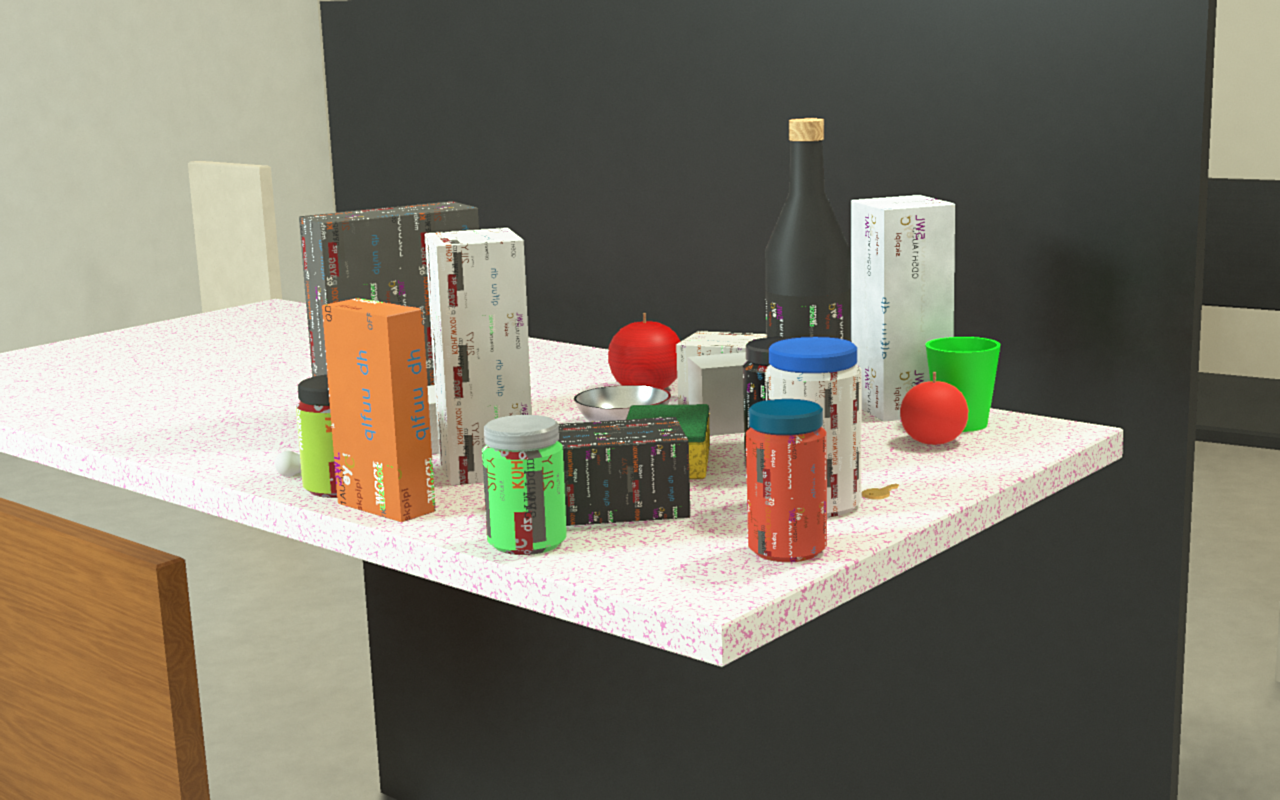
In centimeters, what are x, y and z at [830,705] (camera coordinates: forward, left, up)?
(205.5, -23.4, -37.5)

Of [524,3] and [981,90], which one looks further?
[524,3]

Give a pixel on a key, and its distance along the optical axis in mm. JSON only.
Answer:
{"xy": [879, 492], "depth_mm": 1403}

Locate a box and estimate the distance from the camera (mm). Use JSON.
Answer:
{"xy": [476, 341], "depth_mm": 1447}

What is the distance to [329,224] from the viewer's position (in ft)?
5.114

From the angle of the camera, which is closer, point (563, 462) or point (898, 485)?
point (563, 462)

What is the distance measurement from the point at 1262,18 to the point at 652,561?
3.593 m

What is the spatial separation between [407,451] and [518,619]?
3.505 feet

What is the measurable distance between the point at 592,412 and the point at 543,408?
133 mm

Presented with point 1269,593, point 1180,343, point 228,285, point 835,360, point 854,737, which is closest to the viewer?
point 835,360

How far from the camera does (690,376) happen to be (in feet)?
5.357

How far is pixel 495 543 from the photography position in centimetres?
128.9

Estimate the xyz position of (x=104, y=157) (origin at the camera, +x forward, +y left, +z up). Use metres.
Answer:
(5.225, 1.671, 0.757)

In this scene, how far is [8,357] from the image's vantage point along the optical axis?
6.780ft

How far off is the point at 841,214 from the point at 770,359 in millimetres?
592

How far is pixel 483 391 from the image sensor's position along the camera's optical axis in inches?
57.44

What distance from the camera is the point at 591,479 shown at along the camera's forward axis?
4.412 feet

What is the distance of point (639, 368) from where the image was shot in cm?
174.2

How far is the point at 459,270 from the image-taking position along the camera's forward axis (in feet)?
4.690
